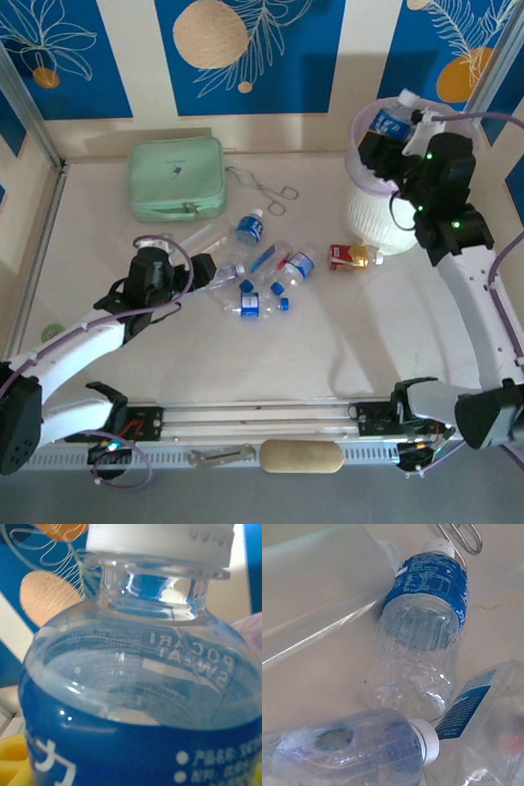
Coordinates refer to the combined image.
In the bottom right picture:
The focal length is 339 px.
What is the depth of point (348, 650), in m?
0.253
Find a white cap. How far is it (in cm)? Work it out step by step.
Position in the image: (428, 741)
Opposite edges: (420, 719), (433, 759)
Size in the image = sqrt((433 - 420)^2 + (759 - 719)^2) = 42 px
Physical size ≈ 2.8 cm
Depth = focal length * physical size / size in the image = 339 * 2.8 / 42 = 22.6 cm
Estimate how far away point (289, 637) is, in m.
0.176
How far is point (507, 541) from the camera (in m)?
0.458
